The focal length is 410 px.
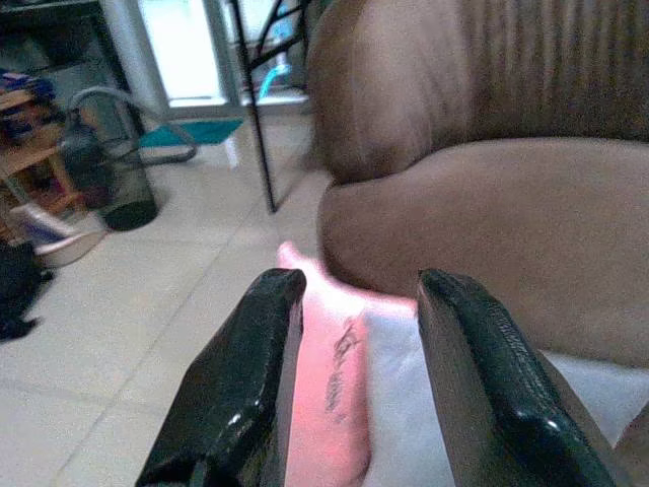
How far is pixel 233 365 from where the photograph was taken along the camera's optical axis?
64mm

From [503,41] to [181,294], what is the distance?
0.910 m

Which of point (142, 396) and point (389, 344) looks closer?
point (389, 344)

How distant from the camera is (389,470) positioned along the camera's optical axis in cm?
43.5

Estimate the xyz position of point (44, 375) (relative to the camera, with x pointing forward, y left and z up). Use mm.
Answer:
(878, 615, -283)

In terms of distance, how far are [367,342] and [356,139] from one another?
329mm

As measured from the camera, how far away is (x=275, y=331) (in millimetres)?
69

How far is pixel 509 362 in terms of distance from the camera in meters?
0.063

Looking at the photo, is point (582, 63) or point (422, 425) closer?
point (422, 425)

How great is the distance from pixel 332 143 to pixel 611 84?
0.498 metres

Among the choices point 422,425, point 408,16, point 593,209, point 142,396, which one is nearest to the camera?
point 422,425

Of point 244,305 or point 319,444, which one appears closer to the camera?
point 244,305

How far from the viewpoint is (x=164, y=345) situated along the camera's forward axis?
91.9 centimetres

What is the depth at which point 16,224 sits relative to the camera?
117.5 cm

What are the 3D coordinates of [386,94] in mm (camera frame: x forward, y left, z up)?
(643, -90, 235)

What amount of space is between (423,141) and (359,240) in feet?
0.887

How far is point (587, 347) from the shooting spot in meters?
0.425

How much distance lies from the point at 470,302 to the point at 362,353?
16.04 inches

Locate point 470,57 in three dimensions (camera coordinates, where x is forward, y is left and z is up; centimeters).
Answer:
(72.6, -24.9, 33.3)

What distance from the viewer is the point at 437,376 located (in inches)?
3.49

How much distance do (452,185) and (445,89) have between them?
22.2 cm

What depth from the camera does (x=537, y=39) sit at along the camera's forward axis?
706mm

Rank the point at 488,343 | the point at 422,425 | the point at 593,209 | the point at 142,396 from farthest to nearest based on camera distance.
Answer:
1. the point at 142,396
2. the point at 593,209
3. the point at 422,425
4. the point at 488,343
